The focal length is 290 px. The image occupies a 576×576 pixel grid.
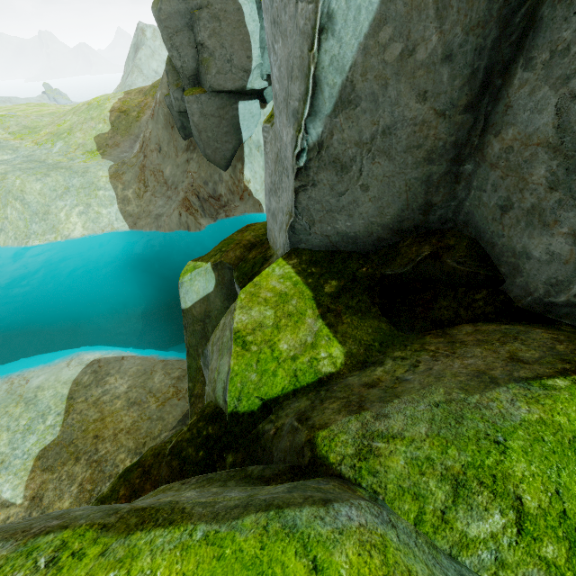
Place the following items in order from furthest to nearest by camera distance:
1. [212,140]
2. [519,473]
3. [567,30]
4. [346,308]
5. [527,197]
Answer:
[212,140], [346,308], [527,197], [567,30], [519,473]

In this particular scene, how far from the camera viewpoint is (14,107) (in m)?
52.2

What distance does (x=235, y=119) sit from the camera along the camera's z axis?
68.4ft

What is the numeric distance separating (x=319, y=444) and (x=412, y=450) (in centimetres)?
72

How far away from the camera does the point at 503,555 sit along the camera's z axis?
141 cm

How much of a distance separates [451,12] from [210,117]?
66.9ft

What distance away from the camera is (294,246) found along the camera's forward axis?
533 centimetres

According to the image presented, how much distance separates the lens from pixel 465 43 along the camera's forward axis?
2.88 m

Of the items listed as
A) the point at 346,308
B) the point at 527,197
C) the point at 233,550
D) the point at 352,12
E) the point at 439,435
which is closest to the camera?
the point at 233,550

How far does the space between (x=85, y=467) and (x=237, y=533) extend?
11500 millimetres

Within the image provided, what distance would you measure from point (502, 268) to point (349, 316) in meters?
2.01

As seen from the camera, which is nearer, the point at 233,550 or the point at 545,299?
the point at 233,550

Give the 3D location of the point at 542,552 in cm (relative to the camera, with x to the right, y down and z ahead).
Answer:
(119, 124, 135)

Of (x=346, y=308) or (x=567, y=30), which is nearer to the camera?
(x=567, y=30)

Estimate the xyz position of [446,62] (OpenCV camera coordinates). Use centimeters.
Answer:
(165, -234, 298)

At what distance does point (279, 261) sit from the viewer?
17.0ft

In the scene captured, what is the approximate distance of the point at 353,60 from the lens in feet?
10.4

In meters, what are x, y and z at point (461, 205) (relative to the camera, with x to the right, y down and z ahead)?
(2.37, -1.13, 3.94)

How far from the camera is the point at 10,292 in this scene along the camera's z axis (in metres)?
20.9

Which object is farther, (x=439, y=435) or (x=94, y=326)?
(x=94, y=326)

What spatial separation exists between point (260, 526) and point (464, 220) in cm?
423

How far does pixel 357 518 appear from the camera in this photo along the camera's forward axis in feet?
4.31

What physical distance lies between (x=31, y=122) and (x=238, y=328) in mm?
43774
